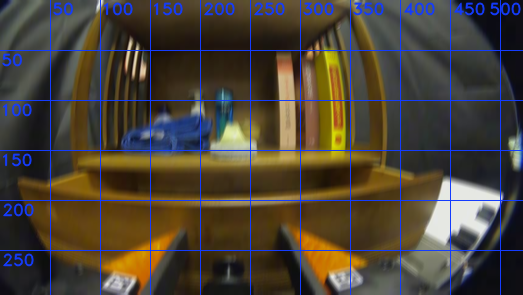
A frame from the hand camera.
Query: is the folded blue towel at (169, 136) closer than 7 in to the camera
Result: nope
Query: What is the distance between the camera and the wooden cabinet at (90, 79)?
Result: 9.8 in, roughly.
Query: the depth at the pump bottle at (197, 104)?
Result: About 22.9 in from the camera.
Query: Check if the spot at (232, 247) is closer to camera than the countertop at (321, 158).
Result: yep
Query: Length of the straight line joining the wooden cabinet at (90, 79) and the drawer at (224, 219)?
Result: About 14.8 in, straight-line.
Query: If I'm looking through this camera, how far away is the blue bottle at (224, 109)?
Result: Close to 22.4 in.
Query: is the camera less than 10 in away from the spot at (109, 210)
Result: yep
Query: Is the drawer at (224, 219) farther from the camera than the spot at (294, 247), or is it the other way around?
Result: The drawer at (224, 219).
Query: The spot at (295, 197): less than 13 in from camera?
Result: yep
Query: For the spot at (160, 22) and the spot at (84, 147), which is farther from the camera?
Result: The spot at (160, 22) lies farther out.
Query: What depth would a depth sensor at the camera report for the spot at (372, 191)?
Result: Looks like 6.4 in.
